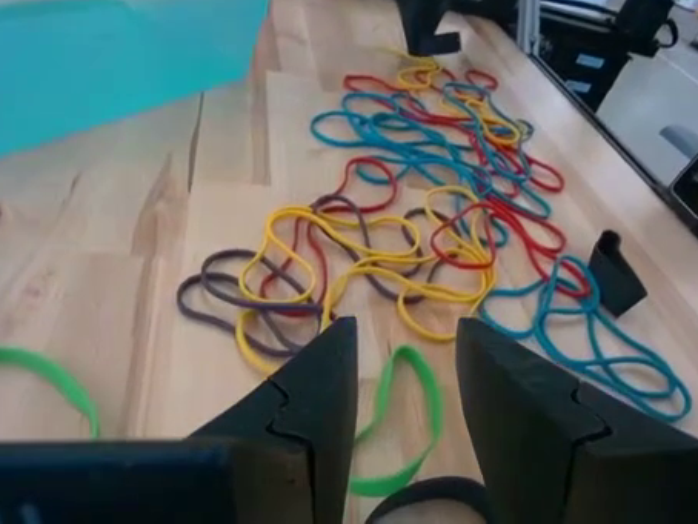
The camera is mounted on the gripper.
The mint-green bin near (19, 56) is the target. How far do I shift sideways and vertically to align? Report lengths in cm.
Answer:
17 centimeters left; 6 centimeters up
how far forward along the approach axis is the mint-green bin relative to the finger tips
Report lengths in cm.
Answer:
15 centimeters
